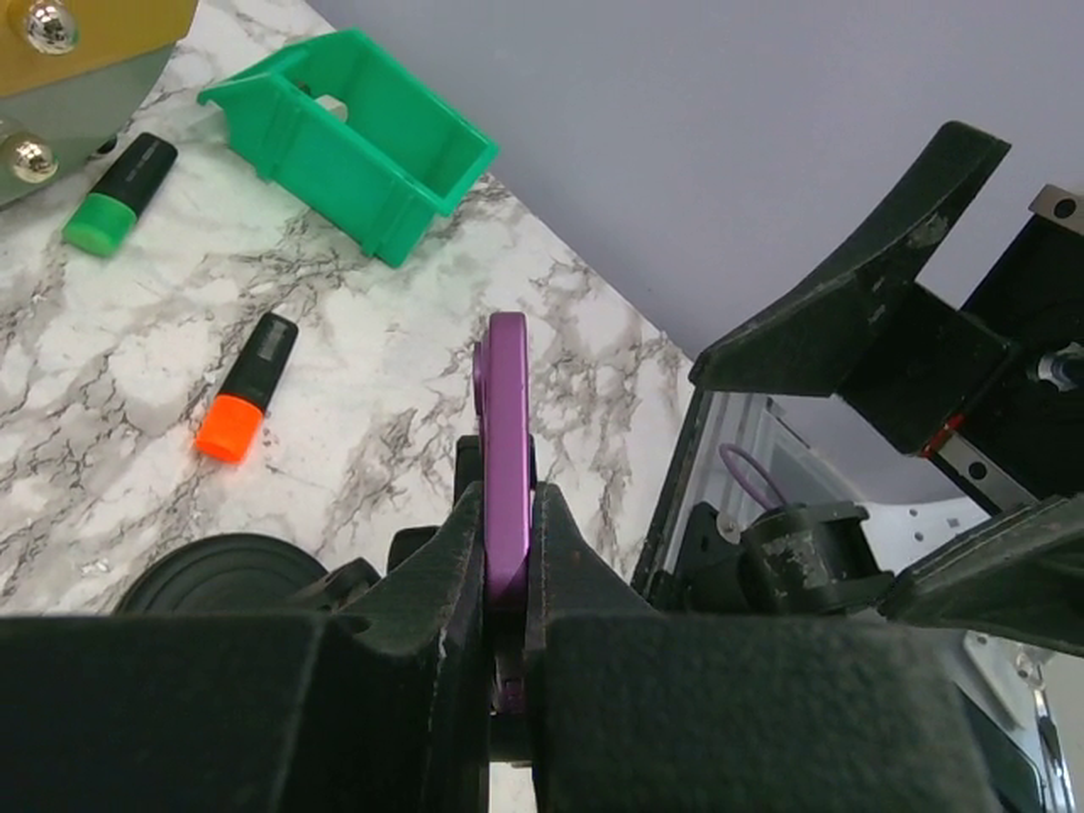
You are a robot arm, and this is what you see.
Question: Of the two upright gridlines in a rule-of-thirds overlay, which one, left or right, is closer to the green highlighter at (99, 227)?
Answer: left

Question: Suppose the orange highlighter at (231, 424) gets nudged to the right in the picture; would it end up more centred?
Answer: yes

